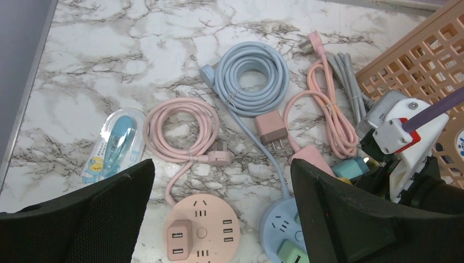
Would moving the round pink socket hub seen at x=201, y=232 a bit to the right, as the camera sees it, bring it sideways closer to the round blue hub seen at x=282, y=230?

yes

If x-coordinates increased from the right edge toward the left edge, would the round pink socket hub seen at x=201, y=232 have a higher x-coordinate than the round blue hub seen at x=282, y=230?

yes

